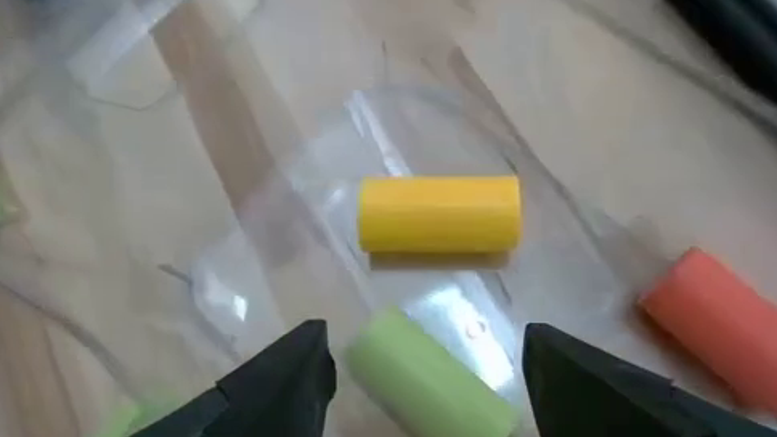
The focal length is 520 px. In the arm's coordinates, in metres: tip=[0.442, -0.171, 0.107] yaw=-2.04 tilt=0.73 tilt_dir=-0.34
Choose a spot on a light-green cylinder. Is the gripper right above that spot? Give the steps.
Light-green cylinder: at (431, 387)
Going straight down, the gripper lands at: (435, 390)
Gap right in the image ≈ -0.002 m
Gap up in the image ≈ 0.001 m
Image right, in the arm's axes = (cos(yaw), sin(yaw)) = (cos(-2.04), sin(-2.04)) = (-0.452, -0.892)
Image up, in the arm's axes = (-sin(yaw), cos(yaw)) = (0.892, -0.452)
Move = gap right * image right + gap up * image up = -0.002 * (-0.452, -0.892) + 0.001 * (0.892, -0.452) = (0.002, 0.001) m
New position = tip + move = (0.442, -0.171) + (0.002, 0.001) = (0.444, -0.170) m
Distance to move = sqrt(0.002^2 + 0.001^2) = 0.002 m
Lined up (within 0.02 m)? 0.002 < 0.02, so yes
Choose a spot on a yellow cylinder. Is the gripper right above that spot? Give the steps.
Yellow cylinder: at (440, 216)
Going straight down, the gripper lands at: (435, 390)
Gap right in the image ≈ 0.004 m
Gap up in the image ≈ 0.061 m
Image right, in the arm's axes = (cos(yaw), sin(yaw)) = (cos(-2.04), sin(-2.04)) = (-0.452, -0.892)
Image up, in the arm's axes = (-sin(yaw), cos(yaw)) = (0.892, -0.452)
Move = gap right * image right + gap up * image up = 0.004 * (-0.452, -0.892) + 0.061 * (0.892, -0.452) = (0.053, -0.031) m
New position = tip + move = (0.442, -0.171) + (0.053, -0.031) = (0.495, -0.202) m
Distance to move = sqrt(0.053^2 + (-0.031)^2) = 0.061 m
Lined up (within 0.02 m)? 0.061 >= 0.02, so no
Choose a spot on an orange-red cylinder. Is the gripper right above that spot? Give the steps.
Orange-red cylinder: at (742, 343)
Going straight down, the gripper lands at: (435, 390)
Gap right in the image ≈ 0.107 m
Gap up in the image ≈ 0.014 m
Image right, in the arm's axes = (cos(yaw), sin(yaw)) = (cos(-2.04), sin(-2.04)) = (-0.452, -0.892)
Image up, in the arm's axes = (-sin(yaw), cos(yaw)) = (0.892, -0.452)
Move = gap right * image right + gap up * image up = 0.107 * (-0.452, -0.892) + 0.014 * (0.892, -0.452) = (-0.036, -0.102) m
New position = tip + move = (0.442, -0.171) + (-0.036, -0.102) = (0.406, -0.273) m
Distance to move = sqrt((-0.036)^2 + (-0.102)^2) = 0.108 m
Lined up (within 0.02 m)? 0.108 >= 0.02, so no
